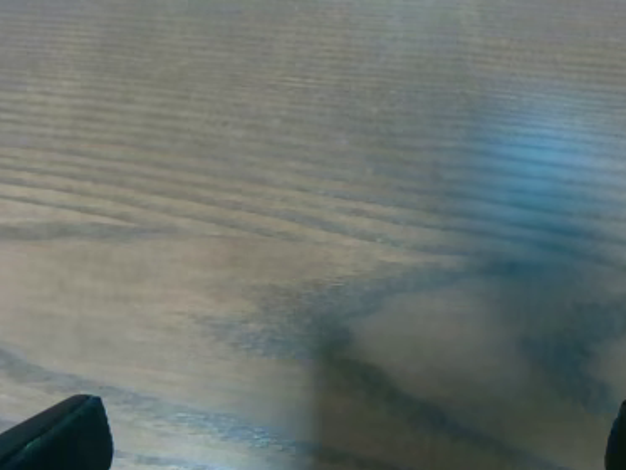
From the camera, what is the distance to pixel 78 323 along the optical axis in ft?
0.737

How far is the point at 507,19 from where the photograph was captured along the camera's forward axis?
25.2cm

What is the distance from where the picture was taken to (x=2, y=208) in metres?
0.253

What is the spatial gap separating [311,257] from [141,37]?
0.499 ft

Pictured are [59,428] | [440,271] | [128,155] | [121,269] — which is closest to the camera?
[59,428]

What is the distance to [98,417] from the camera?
0.317 ft

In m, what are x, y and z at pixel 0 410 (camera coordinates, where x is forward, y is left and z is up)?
(0.215, 0.118, -0.067)

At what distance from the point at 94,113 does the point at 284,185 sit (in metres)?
0.104

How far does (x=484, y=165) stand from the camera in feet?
0.732

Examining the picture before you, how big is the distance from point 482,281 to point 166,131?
15.5 cm

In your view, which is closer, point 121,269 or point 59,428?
point 59,428

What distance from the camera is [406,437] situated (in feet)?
0.614

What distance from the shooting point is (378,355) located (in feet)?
0.656

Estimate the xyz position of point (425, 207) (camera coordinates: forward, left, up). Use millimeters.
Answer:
(220, -46, 11)

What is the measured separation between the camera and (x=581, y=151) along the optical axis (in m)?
0.219

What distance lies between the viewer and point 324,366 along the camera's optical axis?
0.202m

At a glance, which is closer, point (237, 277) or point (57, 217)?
point (237, 277)

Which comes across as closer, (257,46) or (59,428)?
(59,428)

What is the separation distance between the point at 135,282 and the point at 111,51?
0.127m

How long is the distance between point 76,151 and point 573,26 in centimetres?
23.8

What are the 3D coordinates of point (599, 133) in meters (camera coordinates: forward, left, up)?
(0.221, -0.121, 0.043)

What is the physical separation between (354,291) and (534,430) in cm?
8.0

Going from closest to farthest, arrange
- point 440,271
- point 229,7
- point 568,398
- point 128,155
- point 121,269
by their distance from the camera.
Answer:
point 568,398, point 440,271, point 121,269, point 128,155, point 229,7
